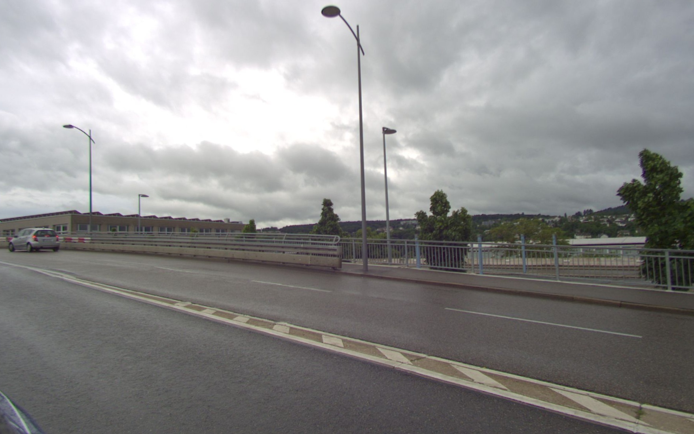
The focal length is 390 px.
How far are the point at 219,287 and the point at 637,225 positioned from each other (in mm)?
11471

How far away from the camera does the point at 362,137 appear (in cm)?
1397

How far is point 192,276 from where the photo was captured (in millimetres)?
12877

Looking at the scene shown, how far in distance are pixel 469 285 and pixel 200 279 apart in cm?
782

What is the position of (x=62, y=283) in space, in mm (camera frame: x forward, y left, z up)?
(10367, 7693, -1748)

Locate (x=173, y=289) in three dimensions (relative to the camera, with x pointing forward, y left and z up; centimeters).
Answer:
(977, 437, -176)

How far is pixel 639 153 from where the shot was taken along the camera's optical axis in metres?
11.4

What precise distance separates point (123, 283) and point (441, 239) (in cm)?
1049

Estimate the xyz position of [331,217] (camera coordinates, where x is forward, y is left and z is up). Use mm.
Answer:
(18247, 705, -25)

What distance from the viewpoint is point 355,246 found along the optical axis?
16154 mm

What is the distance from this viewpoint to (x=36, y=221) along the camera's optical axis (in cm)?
6281

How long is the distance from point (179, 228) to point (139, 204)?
48605 mm

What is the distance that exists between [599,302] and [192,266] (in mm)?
14072

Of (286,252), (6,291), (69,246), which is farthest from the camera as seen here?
(69,246)

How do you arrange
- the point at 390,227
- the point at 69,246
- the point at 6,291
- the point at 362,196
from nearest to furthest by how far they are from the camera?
the point at 6,291, the point at 362,196, the point at 390,227, the point at 69,246

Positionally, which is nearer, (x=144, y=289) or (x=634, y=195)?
(x=144, y=289)

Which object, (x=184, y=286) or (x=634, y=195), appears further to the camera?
(x=634, y=195)

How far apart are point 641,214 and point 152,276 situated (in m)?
14.4

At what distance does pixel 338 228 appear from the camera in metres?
18.0

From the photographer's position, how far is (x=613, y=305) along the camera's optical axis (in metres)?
8.74

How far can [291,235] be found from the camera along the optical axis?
15703 millimetres

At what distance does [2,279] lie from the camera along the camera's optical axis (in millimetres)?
11656
